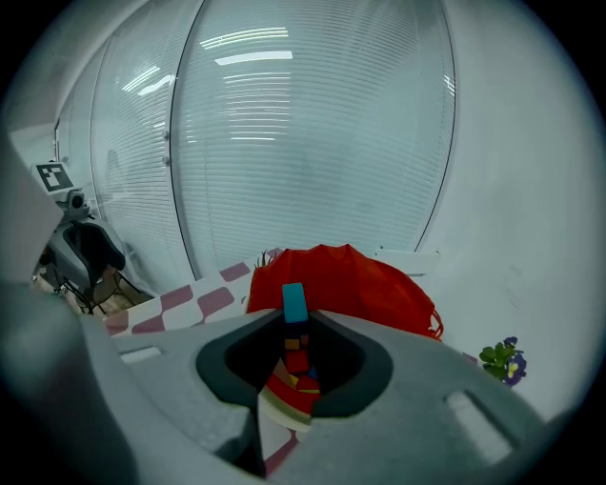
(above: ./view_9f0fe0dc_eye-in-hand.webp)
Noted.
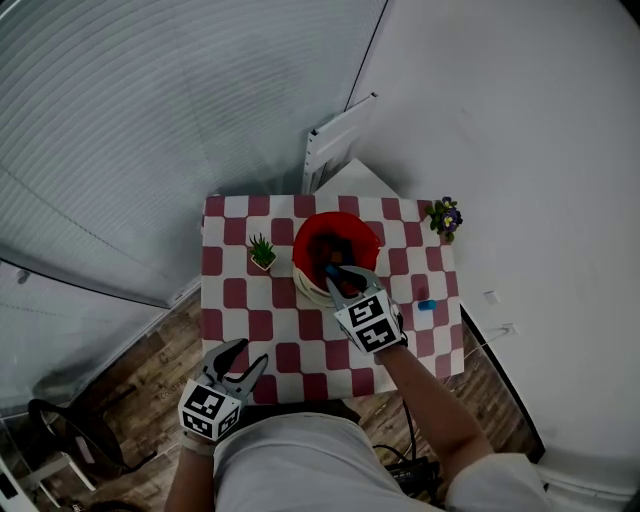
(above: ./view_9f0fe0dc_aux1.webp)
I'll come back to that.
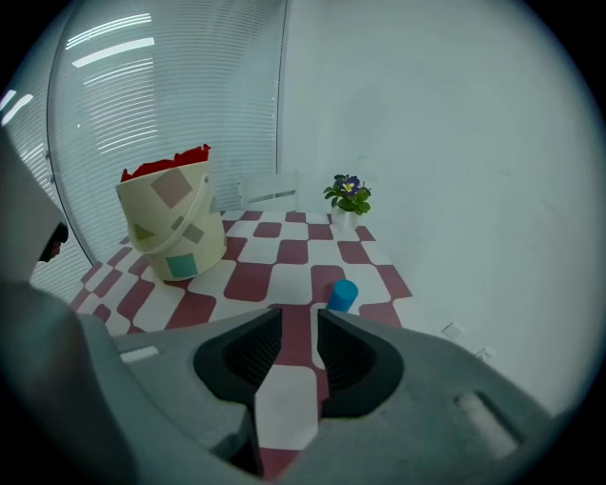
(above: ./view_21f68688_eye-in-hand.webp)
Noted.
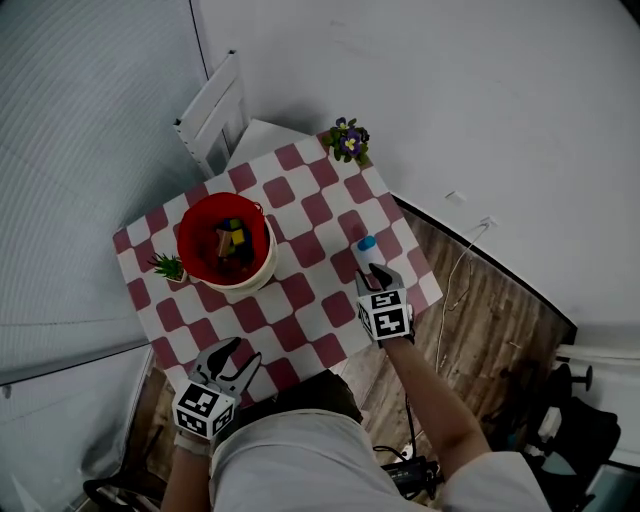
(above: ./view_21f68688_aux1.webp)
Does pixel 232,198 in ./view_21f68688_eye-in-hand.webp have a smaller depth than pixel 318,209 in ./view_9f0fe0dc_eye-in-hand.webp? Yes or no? No
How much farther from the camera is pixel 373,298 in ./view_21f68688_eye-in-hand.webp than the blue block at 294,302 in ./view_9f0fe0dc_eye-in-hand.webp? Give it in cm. 11.5
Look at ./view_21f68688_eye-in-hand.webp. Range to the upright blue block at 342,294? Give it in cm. 15.7
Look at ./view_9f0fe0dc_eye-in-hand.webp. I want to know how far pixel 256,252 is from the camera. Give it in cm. 61.7
